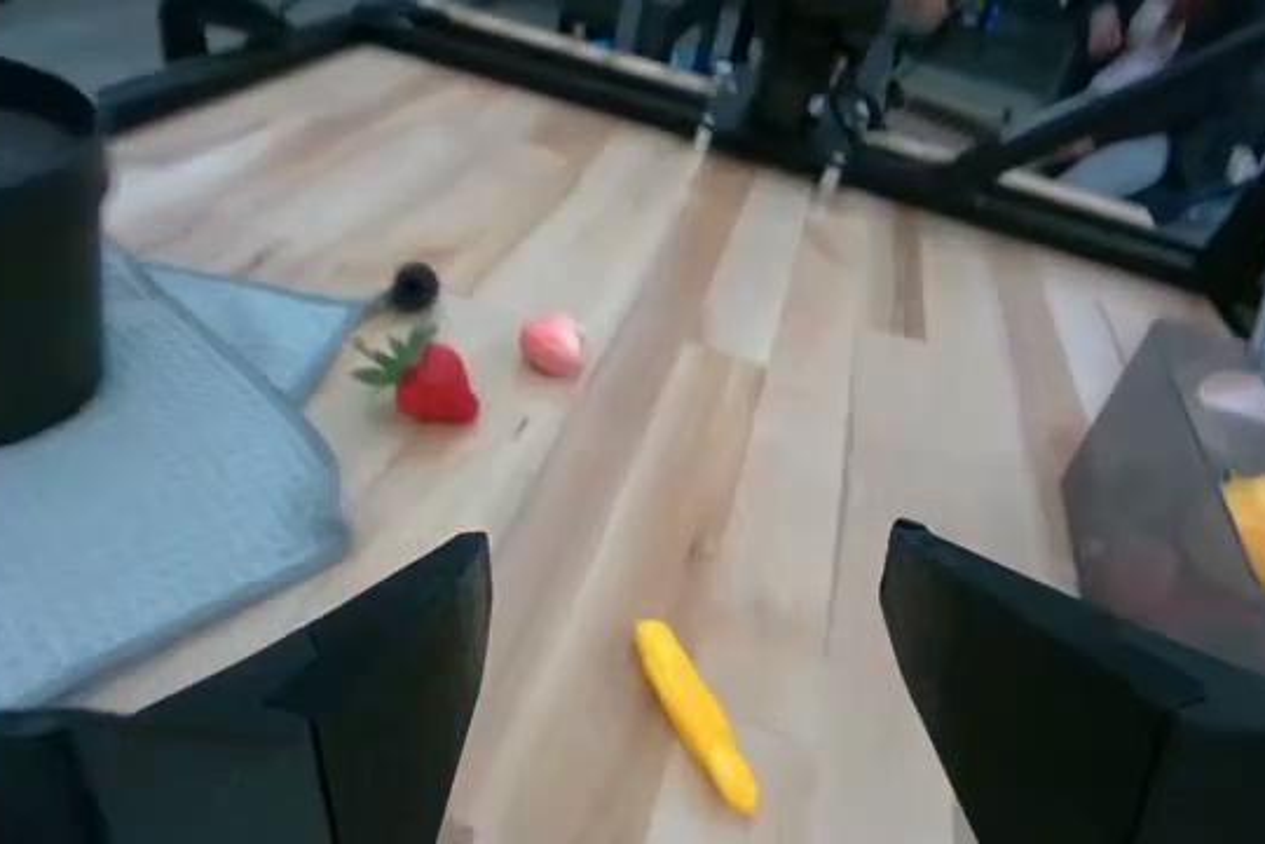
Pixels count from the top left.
In a left-to-right mirrored copy of this picture, which half holds the tupperware: right or left?
left
Drag the strawberry located at (436, 383) horizontally toward the nearest side edge of the frame. Which of its sides is at the front, left or right?
left
Taking x as the pixel column, increasing rightward, which object would argmin over x return: the dark berry located at (413, 287) or the yellow banana?
the dark berry
Would a person facing the camera need to reach to their left to get the strawberry located at (436, 383)?
no
Looking at this photo, which side of the yellow banana holds the dark berry located at (413, 287), right or left?
left
If x increases rightward in the image, is the image x of the pink berry located at (549, 343) minus the image x of the tupperware negative or positive?
negative
